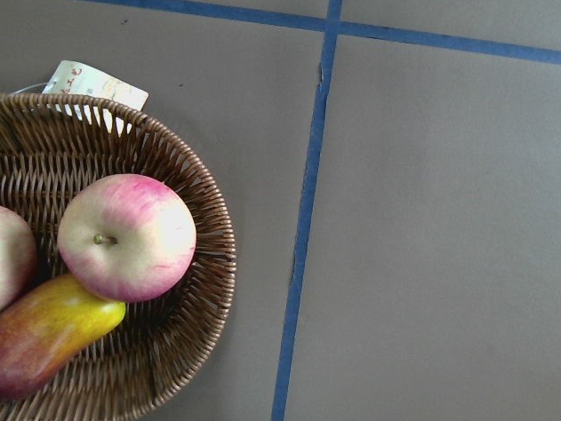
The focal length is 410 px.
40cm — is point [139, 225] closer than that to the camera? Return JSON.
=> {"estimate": true}
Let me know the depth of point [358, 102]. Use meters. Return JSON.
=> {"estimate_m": 0.316}
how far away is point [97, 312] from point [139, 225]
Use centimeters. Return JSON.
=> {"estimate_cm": 7.5}
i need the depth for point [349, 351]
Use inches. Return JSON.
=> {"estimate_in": 12.7}
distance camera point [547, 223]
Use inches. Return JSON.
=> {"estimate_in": 12.6}
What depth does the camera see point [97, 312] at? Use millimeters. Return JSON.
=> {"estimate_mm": 268}
